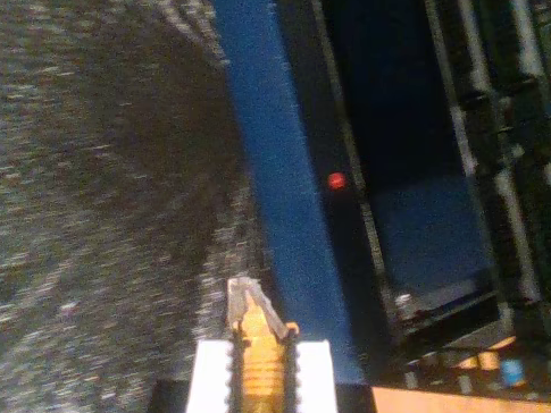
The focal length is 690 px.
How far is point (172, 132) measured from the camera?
1.257 ft

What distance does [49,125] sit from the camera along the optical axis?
342mm

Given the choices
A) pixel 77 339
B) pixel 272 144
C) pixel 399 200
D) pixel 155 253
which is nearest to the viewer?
pixel 77 339

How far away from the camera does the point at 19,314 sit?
1.055 feet

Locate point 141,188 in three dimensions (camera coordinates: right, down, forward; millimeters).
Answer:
(-71, -9, 366)

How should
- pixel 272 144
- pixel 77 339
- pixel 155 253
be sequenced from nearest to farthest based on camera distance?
pixel 77 339, pixel 155 253, pixel 272 144

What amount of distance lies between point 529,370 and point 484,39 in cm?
17.6

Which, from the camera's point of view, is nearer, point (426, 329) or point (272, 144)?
point (272, 144)

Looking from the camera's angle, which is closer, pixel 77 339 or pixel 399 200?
pixel 77 339

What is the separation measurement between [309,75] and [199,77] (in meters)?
0.088

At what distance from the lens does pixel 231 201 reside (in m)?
0.399

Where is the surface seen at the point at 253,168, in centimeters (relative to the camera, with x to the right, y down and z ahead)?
(-1.3, -2.4, 43.0)

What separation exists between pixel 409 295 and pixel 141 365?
210mm

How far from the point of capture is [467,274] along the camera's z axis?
52.1 cm

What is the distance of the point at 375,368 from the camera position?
1.524ft

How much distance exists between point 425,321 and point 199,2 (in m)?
0.265

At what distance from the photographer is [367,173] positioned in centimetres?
47.5

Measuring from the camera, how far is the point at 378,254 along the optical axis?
18.70 inches

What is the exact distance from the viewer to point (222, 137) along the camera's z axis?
0.403 metres

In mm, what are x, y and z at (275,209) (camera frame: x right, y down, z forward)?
(0, 2, 437)

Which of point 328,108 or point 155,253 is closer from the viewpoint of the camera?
point 155,253

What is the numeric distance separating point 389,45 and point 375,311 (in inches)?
6.88

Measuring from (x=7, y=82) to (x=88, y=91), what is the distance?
40 mm
